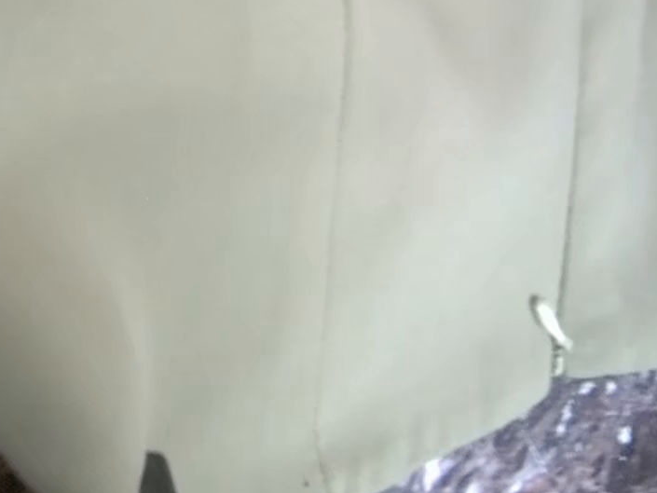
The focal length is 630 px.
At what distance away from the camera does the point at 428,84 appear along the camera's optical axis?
0.403ft

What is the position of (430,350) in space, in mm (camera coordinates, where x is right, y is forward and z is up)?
(18, 150, -19)

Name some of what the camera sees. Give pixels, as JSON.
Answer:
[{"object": "olive-green skirt", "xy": [87, 16]}]

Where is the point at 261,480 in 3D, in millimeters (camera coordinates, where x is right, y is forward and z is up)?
(-13, 124, -39)

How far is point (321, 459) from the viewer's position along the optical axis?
13.5 cm

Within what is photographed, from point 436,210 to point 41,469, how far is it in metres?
0.085

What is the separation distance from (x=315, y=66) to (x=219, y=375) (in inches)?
1.97

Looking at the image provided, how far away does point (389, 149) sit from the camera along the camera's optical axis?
0.394ft

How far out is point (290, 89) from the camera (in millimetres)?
101

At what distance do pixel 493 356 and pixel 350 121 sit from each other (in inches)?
3.03

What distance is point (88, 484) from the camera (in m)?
0.086

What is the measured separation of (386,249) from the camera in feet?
0.420

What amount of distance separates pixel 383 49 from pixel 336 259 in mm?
35

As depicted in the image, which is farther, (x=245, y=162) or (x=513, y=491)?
(x=513, y=491)

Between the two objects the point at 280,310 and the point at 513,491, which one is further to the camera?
the point at 513,491

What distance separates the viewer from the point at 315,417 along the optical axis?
0.424 feet

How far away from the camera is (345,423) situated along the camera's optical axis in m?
0.136

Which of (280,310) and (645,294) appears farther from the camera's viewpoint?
(645,294)
